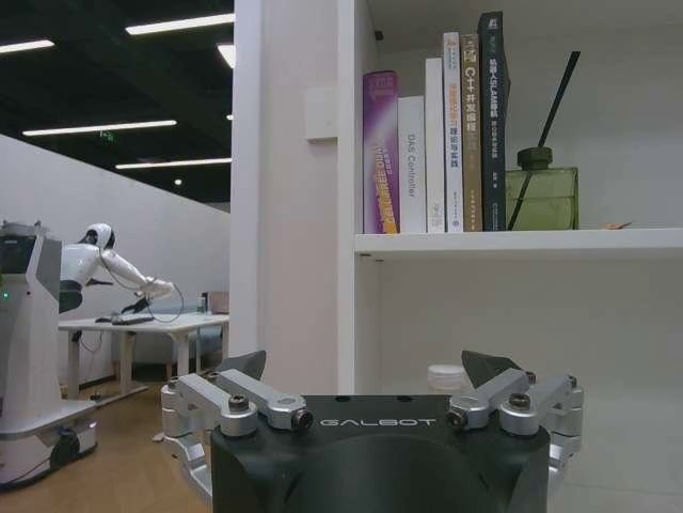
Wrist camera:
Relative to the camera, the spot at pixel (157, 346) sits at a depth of 4.215 meters.
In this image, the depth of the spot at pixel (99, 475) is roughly 2.194 meters.
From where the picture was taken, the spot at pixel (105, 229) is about 2.736 meters away.
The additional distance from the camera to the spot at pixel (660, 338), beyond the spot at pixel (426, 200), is 0.109 meters.
